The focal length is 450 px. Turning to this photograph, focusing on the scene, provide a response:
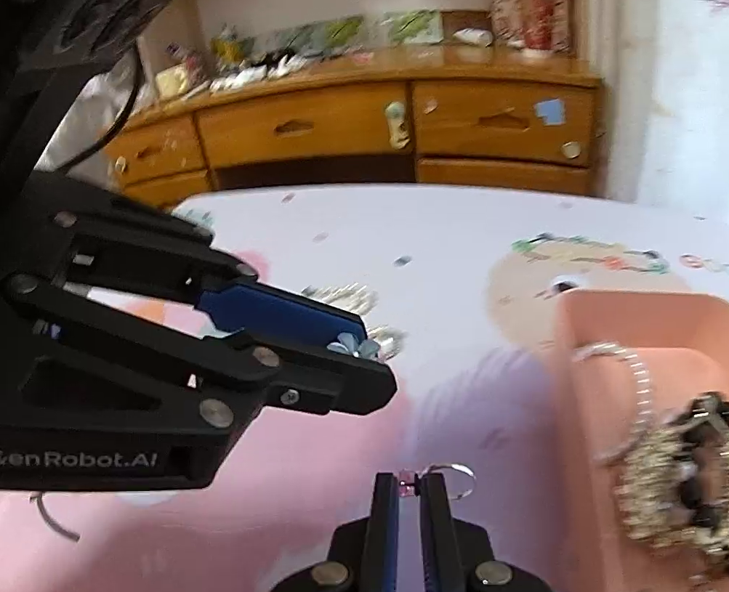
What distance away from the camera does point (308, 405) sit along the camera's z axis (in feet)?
0.366

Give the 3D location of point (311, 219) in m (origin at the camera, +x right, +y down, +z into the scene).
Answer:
(-0.053, -0.077, 0.438)

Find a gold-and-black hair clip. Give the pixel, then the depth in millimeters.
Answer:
[697, 481], 137 millimeters

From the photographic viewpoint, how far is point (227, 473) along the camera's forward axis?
0.723ft

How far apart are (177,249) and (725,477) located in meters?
0.229

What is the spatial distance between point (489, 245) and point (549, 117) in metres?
0.510

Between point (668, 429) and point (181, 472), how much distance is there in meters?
0.192

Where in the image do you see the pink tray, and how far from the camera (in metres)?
[647, 319], 0.226 metres

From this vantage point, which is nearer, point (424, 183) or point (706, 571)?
point (706, 571)

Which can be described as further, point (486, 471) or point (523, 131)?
point (523, 131)

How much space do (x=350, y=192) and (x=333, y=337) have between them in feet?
1.140

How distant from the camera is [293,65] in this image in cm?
90.9

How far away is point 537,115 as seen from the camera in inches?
28.19

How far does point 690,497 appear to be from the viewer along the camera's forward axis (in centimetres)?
13.4

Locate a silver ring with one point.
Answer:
(456,478)

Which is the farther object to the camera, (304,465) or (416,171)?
(416,171)

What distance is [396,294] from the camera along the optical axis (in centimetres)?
31.8

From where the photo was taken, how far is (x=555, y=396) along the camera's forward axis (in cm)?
21.7

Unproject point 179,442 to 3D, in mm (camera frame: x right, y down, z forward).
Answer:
(-32, 24, 68)

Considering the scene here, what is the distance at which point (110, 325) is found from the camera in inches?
3.15
